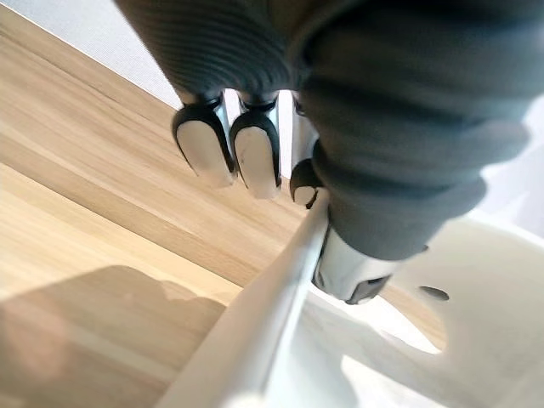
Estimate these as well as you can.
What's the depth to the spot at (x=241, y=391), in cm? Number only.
5

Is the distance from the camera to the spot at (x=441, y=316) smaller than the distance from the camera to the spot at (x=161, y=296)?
nope

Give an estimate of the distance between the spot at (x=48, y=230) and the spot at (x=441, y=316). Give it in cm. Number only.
21

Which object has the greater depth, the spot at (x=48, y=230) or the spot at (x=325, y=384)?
spot at (x=325, y=384)

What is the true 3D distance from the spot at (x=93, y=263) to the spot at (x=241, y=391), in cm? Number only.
7

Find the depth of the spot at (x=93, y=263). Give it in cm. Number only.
9

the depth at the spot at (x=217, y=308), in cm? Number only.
10

